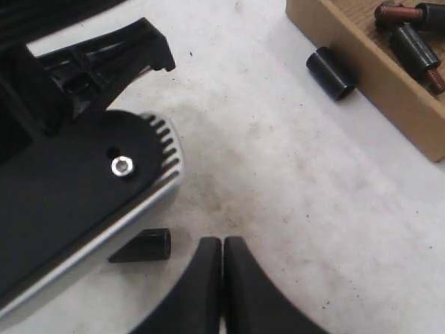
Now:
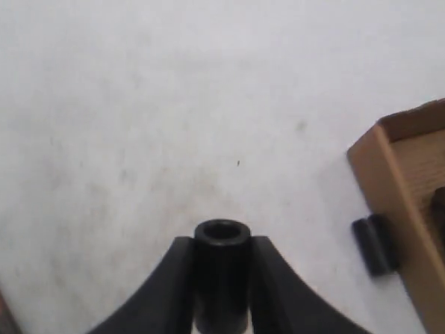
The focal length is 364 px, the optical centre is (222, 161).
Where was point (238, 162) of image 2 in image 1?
[191, 53]
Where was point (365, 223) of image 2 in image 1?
[315, 55]
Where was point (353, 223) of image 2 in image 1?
[306, 63]
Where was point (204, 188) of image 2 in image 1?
[168, 83]
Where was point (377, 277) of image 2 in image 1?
[341, 100]
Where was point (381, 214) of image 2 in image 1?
[328, 46]
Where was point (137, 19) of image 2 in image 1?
out of view
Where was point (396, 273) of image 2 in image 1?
[356, 90]
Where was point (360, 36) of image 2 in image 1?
out of view
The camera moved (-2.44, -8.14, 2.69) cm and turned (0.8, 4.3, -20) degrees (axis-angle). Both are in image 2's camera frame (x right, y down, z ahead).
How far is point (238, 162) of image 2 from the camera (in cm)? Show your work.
Same point in image 1: (191, 53)
Lens distortion: small
Without the rotation = (191, 53) rotated by (-0.8, -4.3, 20) degrees = (202, 49)
Shift in y = 49 - 162 = -113 px
Pixels from centre = 49 - 161 = -112 px
Depth = (focal length * move down - pixels from centre * move ahead) / shift = (364 * (-8.14) - (-112) * 2.69) / (-113) = (-2962.96 - (-301.28)) / (-113) = -2661.68 / (-113) = 23.6 cm
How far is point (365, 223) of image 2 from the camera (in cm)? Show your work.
Same point in image 1: (315, 55)
Lens distortion: small
Without the rotation = (315, 55) rotated by (-0.8, -4.3, 20) degrees = (316, 95)
Shift in y = 95 - 223 = -128 px
Pixels from centre = 95 - 161 = -66 px
Depth = (focal length * move down - pixels from centre * move ahead) / shift = (364 * (-8.14) - (-66) * 2.69) / (-128) = (-2962.96 - (-177.54)) / (-128) = -2785.42 / (-128) = 21.8 cm
